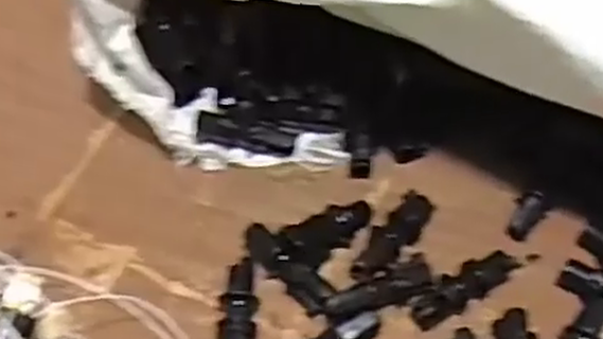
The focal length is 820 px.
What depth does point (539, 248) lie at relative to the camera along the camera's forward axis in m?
0.498

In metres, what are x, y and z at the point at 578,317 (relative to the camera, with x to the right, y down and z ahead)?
(0.161, 0.086, 0.461)

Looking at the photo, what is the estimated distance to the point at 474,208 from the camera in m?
0.512

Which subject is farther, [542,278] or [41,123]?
[41,123]

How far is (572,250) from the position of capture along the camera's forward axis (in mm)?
492

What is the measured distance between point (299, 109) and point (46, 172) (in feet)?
0.545

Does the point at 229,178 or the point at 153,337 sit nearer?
the point at 153,337

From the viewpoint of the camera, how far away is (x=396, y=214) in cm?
50.3

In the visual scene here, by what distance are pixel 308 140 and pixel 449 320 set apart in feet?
0.521

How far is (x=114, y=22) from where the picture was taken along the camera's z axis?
52.1 cm

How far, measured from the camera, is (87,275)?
50.4 centimetres

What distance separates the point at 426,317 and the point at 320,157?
0.442 feet

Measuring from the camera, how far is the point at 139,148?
557mm

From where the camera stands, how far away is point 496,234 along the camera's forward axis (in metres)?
0.505

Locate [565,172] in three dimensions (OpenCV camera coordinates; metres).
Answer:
(0.169, 0.001, 0.513)

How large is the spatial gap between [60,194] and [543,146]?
1.012 ft

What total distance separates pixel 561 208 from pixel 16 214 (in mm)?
340

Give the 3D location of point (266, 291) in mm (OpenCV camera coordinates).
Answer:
(-21, 73, 493)

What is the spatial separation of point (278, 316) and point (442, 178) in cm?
14.1

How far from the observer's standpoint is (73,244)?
1.706 ft

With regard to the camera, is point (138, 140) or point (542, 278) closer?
point (542, 278)
